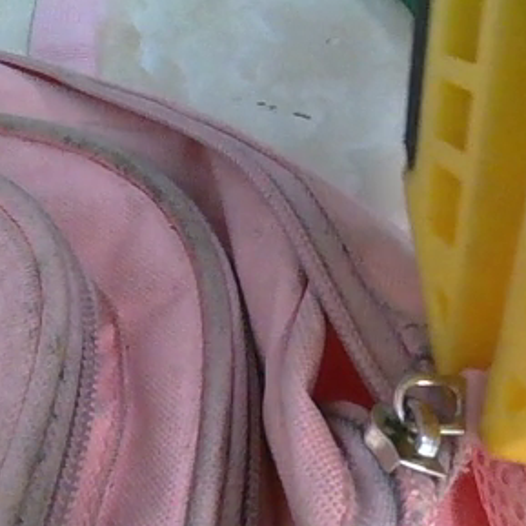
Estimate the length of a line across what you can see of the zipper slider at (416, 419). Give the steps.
Actual size: about 1.3 cm
Endpoints: (410, 469), (422, 371)
Size in the image = sqrt((422 - 410)^2 + (469 - 371)^2) = 99 px
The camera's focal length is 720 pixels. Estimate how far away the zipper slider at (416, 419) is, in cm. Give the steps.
Depth = focal length * actual size / size in the image = 720 * 1.3 / 99 = 9.5 cm
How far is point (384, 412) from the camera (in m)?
0.09
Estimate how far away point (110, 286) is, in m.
0.13
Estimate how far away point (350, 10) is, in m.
0.28
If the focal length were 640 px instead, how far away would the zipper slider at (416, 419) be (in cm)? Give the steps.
Depth = focal length * actual size / size in the image = 640 * 1.3 / 99 = 8.4 cm
